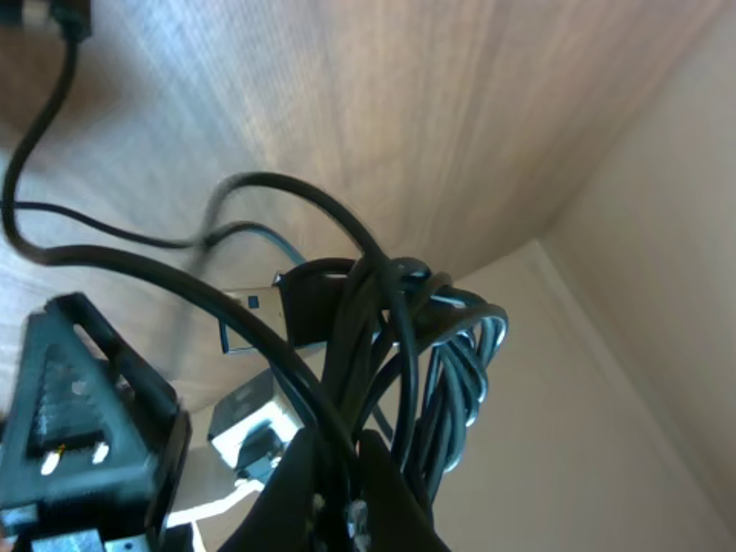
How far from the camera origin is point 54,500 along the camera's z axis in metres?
0.192

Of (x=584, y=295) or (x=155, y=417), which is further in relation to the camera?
(x=584, y=295)

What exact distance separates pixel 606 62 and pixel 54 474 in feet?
1.498

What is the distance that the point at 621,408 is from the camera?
86.2 cm

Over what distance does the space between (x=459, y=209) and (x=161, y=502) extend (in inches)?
17.08

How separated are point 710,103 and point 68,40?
537 mm

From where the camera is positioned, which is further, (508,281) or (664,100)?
(508,281)

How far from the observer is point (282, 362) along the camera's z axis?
0.093 m

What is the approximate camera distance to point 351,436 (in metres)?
0.096

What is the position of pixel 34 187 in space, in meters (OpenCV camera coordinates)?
(-0.157, -0.041, 0.224)

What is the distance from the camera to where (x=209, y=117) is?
241 mm

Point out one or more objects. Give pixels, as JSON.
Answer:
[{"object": "bunched cables", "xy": [425, 361]}]

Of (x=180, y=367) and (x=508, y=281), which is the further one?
(x=508, y=281)

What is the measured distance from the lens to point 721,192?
1.720 ft

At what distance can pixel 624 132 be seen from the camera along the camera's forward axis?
1.943ft

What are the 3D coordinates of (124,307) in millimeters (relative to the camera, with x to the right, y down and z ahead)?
(-190, 24, 377)

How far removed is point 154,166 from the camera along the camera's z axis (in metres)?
0.252

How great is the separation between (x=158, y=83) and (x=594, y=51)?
321mm
